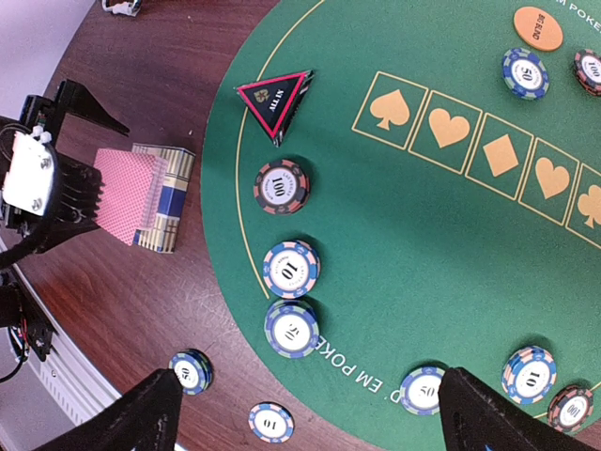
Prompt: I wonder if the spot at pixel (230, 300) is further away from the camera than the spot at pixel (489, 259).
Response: yes

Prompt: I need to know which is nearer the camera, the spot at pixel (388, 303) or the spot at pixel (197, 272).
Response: the spot at pixel (388, 303)

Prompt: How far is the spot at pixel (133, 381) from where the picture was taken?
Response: 27.3 cm

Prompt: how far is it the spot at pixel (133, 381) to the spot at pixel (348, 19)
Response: 41.0 cm

